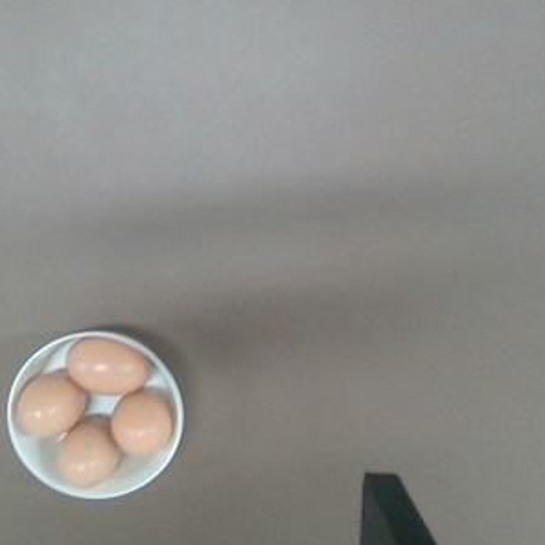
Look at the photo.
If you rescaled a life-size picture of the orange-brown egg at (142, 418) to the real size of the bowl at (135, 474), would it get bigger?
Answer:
yes
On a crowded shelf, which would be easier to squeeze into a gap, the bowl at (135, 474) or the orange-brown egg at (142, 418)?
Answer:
the orange-brown egg
